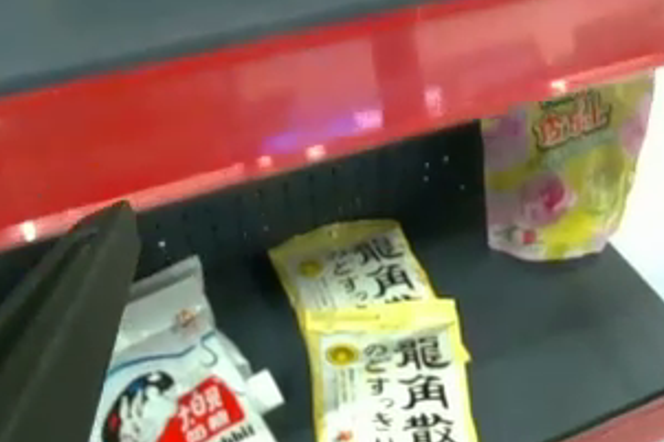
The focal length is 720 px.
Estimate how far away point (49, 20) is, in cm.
22.6
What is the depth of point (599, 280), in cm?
70.6
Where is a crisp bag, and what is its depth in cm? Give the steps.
Position in the image: (394, 423)
Opposite edges: (316, 417), (469, 401)
Span in pixels = √((469 - 316)² + (417 - 401)²) = 154 px
Physical span ≈ 12.4 cm
Distance from the camera = focal length × physical span / span in pixels = 720 × 12.4 / 154 = 58.0 cm
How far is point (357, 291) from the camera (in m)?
0.667
